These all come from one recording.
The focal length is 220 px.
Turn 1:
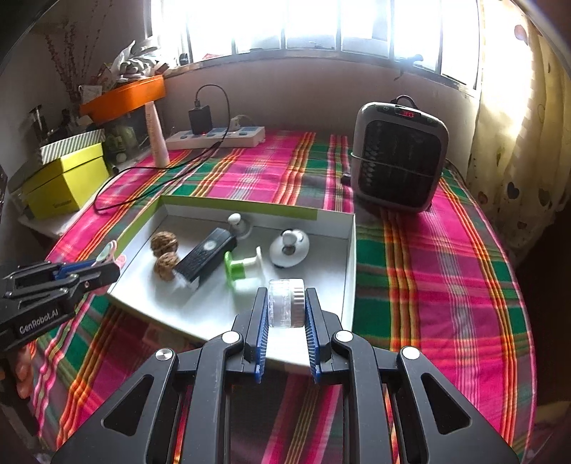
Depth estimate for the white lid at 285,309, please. 4.1 inches
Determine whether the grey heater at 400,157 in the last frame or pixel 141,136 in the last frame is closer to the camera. The grey heater at 400,157 in the last frame
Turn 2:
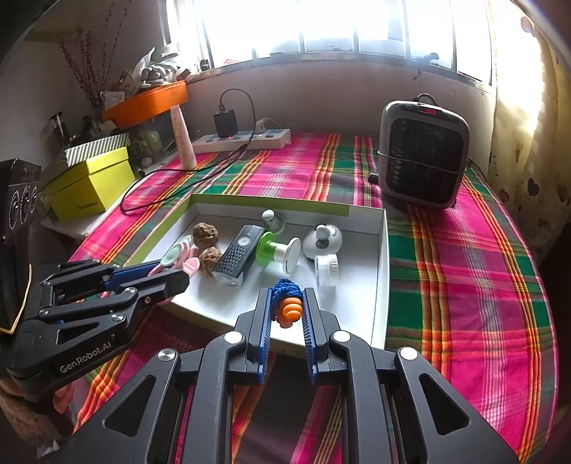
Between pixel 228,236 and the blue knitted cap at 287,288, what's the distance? 6.0 inches
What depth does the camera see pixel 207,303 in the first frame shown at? 7.1 inches
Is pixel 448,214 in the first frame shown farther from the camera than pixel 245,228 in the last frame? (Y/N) Y
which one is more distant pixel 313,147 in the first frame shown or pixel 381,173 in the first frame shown Pixel 313,147 in the first frame shown
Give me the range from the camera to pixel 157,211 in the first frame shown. 9.9 inches
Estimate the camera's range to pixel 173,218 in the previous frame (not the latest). 10.5 inches
